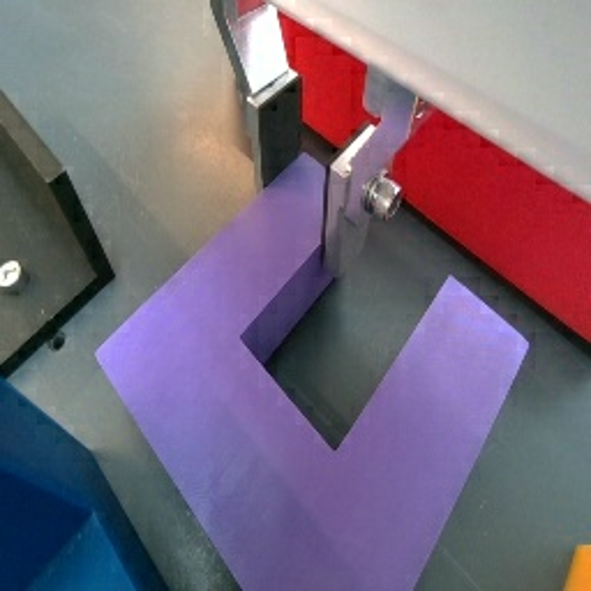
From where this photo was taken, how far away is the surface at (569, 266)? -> 14.2 cm
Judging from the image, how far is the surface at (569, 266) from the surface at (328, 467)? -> 11.6 cm
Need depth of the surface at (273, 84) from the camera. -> 14.0 cm
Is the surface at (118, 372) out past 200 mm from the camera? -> No
